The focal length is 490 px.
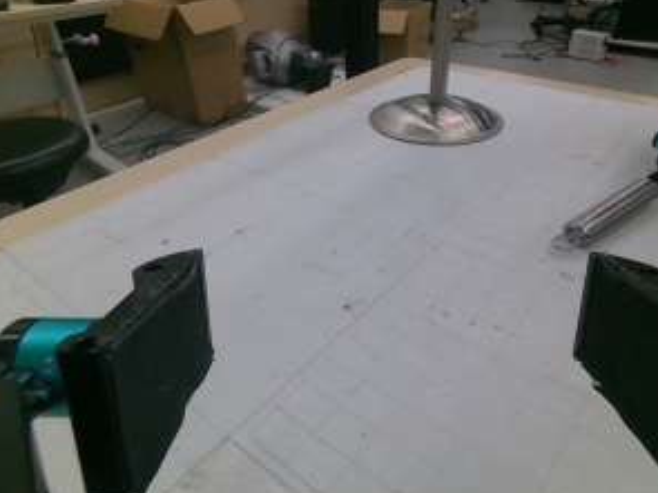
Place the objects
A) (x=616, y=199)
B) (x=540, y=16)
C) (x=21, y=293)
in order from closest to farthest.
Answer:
(x=21, y=293) → (x=616, y=199) → (x=540, y=16)

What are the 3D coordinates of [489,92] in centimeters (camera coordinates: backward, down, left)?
(-62.9, -20.1, -21.0)

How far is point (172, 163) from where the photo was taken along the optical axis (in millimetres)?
480

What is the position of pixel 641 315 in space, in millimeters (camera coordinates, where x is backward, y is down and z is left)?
(-79, 12, -53)

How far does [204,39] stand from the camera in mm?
2101

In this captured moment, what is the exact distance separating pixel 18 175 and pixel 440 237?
97.3cm

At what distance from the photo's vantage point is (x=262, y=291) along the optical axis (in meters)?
0.315

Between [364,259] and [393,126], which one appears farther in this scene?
[393,126]

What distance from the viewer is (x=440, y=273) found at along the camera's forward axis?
0.323 meters

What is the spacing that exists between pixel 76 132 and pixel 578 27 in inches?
140.68

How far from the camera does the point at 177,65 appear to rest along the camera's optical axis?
2.136 m

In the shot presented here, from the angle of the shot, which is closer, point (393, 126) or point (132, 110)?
point (393, 126)

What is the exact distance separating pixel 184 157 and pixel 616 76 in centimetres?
314.8

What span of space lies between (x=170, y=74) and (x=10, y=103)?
0.672 m

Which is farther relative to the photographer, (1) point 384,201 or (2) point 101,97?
(2) point 101,97

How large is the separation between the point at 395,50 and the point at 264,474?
2737mm

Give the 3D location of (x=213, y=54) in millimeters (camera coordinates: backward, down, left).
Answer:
(-2165, -846, 510)

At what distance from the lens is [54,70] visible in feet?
5.800

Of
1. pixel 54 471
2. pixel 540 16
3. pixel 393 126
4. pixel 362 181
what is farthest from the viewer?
pixel 540 16

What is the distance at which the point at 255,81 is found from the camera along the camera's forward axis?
2.603 m

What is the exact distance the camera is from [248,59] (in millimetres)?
2546

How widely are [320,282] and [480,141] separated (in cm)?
27.6

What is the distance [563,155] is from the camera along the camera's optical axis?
18.46 inches
